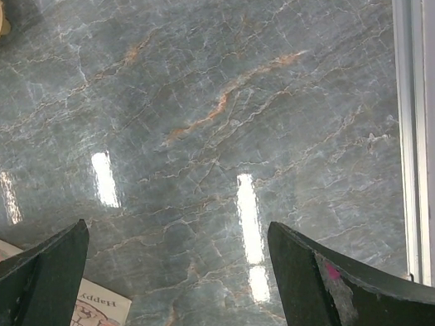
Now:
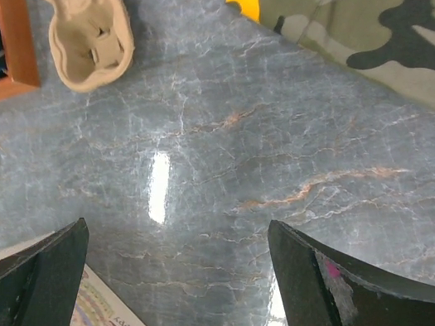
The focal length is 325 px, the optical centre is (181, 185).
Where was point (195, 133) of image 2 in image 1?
[100, 80]
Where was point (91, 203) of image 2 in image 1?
[18, 191]
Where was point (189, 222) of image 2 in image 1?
[124, 173]
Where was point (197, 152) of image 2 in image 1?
[108, 99]
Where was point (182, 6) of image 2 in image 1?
out of view
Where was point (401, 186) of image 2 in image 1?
[305, 67]
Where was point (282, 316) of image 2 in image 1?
[241, 231]
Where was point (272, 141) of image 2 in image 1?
[176, 63]
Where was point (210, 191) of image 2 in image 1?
[134, 134]
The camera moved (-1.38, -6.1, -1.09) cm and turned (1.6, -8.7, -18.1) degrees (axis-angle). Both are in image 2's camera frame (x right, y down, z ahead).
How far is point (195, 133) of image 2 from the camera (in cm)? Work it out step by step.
In image 1: (100, 80)
Lens distortion: small
Corrected for the turn = (100, 80) rotated by (-1.6, 8.7, 18.1) degrees = (184, 80)
Disparity in y = 80 - 133 = -53 px
Pixels from centre = 80 - 185 = -105 px
Depth = (focal length * move down - pixels from centre * move ahead) / disparity = (325 * (-6.1) - (-105) * (-1.09)) / (-53) = (-1982.5 - 114.45) / (-53) = -2096.95 / (-53) = 39.6 cm
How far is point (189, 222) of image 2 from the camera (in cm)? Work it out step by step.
In image 1: (124, 173)
Lens distortion: small
Corrected for the turn = (124, 173) rotated by (-1.6, 8.7, 18.1) degrees = (178, 173)
Disparity in y = 173 - 222 = -49 px
Pixels from centre = 173 - 185 = -12 px
Depth = (focal length * move down - pixels from centre * move ahead) / disparity = (325 * (-6.1) - (-12) * (-1.09)) / (-49) = (-1982.5 - 13.08) / (-49) = -1995.58 / (-49) = 40.7 cm
